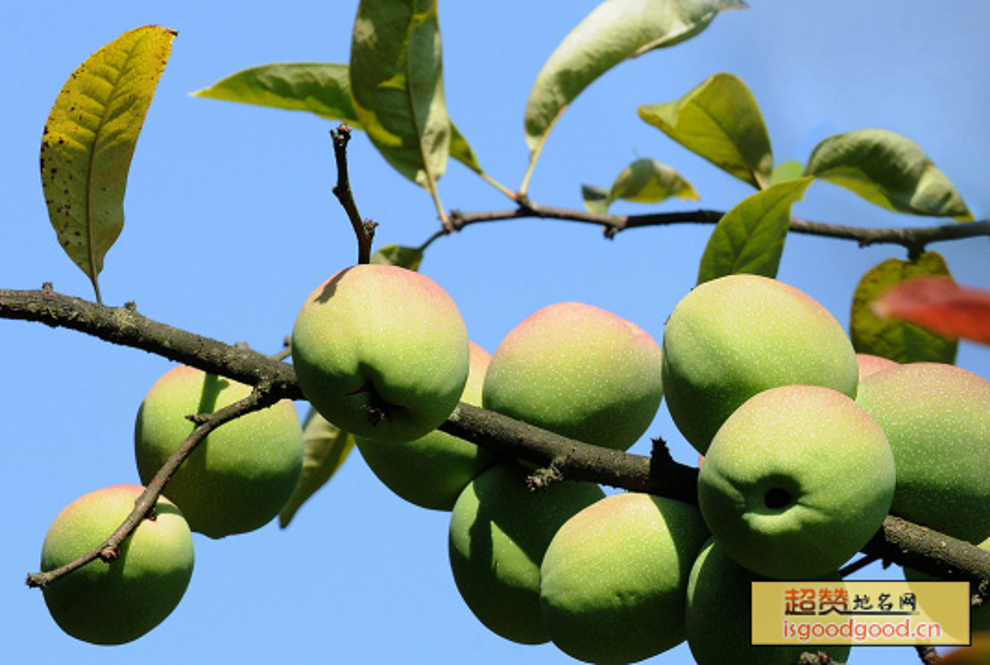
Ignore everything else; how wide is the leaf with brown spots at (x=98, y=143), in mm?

33 millimetres.

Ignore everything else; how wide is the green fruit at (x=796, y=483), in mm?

60 millimetres.

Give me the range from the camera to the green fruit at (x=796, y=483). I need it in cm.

52.9 centimetres.

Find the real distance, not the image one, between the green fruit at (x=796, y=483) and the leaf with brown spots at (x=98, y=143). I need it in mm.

280 millimetres.

